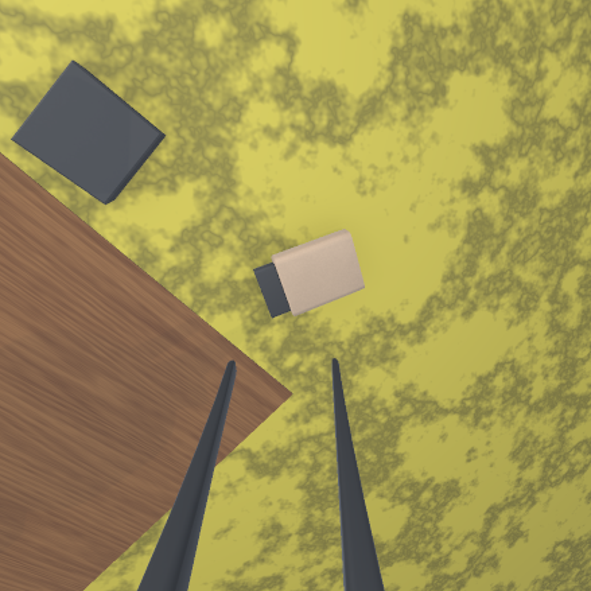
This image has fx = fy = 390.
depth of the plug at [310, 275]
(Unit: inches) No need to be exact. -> Roughly 7 inches from the viewpoint.
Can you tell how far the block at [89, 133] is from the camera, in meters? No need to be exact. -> Estimated at 0.14 meters.
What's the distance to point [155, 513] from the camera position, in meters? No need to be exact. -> About 0.22 meters from the camera.
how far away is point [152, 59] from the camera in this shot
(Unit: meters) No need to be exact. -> 0.15 meters from the camera.
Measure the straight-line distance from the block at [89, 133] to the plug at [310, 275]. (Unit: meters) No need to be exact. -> Best guess: 0.10 meters.
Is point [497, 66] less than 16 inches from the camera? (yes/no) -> yes
